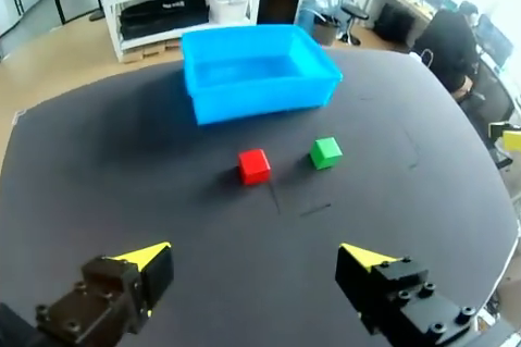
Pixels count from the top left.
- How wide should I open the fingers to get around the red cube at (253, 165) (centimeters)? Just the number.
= 3.6
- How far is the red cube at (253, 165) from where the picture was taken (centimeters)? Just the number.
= 26.9
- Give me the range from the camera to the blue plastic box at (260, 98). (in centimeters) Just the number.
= 31.2
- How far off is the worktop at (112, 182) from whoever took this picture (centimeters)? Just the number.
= 26.6
